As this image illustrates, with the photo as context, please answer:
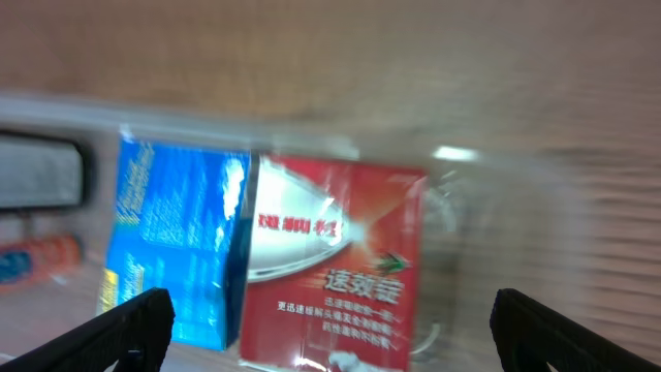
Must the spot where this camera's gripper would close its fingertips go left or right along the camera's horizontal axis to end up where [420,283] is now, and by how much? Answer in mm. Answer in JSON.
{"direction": "right", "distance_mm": 56}

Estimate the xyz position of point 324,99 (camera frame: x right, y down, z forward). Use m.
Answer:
(-0.002, -0.053, 0.210)

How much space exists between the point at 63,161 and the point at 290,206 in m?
0.171

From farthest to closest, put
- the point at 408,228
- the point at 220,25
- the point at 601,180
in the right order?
the point at 220,25 → the point at 601,180 → the point at 408,228

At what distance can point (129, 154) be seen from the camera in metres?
0.195

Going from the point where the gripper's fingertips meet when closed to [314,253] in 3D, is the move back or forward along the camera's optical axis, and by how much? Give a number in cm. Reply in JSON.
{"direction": "forward", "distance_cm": 4.1}

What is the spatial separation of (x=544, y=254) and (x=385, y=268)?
4.62 inches

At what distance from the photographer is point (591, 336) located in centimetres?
6.4

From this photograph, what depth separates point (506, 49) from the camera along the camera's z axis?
191mm

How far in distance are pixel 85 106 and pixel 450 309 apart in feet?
0.935

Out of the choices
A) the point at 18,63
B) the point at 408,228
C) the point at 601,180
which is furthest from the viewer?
the point at 18,63

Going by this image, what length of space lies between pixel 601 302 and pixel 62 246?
1.106ft

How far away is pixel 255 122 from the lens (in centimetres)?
21.8

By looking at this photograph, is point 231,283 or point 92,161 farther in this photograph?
point 92,161

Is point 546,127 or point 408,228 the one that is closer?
point 408,228

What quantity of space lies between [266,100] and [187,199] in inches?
3.15

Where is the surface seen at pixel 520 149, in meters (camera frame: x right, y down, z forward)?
(0.110, -0.020, 0.190)

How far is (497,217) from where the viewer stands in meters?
0.192

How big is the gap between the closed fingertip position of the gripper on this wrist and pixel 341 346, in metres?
0.047

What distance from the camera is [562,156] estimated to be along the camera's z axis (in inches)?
7.32

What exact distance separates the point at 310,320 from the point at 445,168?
0.385 ft

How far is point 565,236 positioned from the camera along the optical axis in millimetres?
186

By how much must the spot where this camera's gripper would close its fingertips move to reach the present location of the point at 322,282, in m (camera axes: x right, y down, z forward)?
(-0.002, 0.005, 0.040)

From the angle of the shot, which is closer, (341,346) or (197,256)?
(341,346)

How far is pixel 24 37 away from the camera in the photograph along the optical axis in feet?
0.823

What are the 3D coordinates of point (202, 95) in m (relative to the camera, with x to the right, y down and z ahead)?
(-0.084, -0.060, 0.225)

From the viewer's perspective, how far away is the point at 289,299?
0.138 metres
